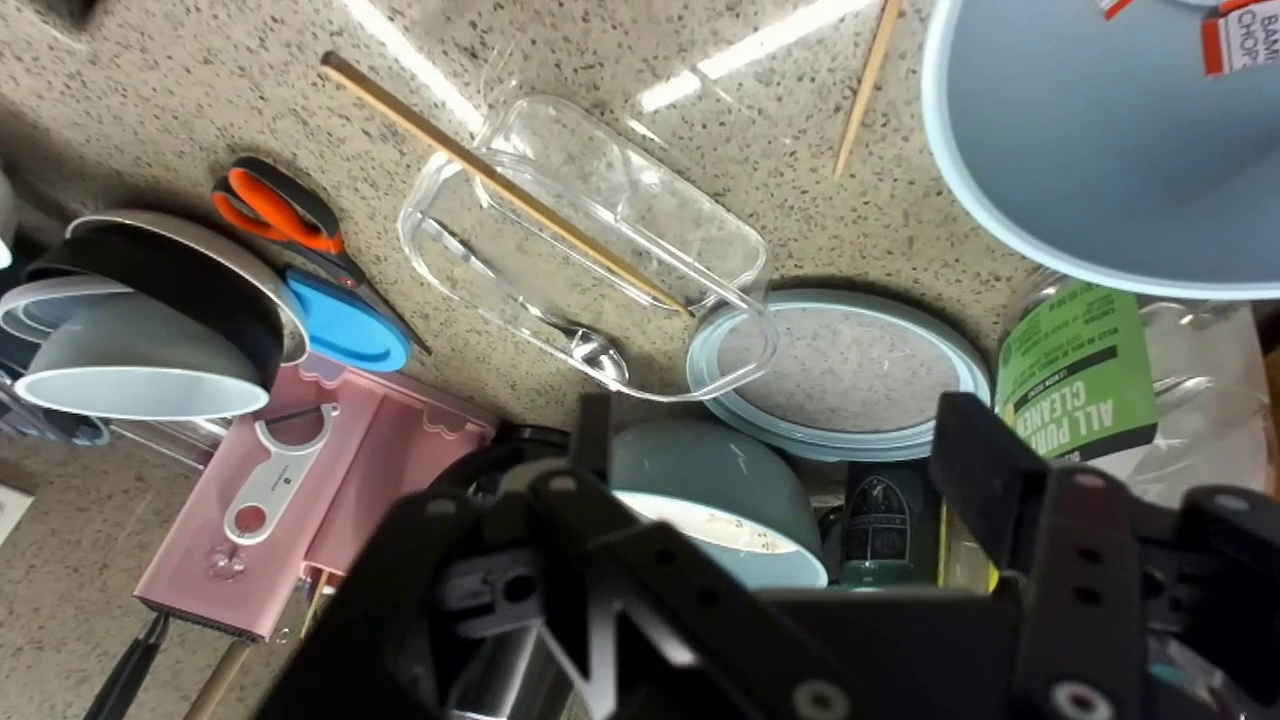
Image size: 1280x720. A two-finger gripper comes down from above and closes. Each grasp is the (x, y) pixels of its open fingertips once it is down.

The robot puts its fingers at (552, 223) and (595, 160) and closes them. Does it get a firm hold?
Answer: Yes

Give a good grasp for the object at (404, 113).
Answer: [[459, 131], [539, 145]]

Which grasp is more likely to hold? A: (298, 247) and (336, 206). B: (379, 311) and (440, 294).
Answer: A

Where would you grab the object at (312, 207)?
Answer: [[211, 177], [349, 233]]

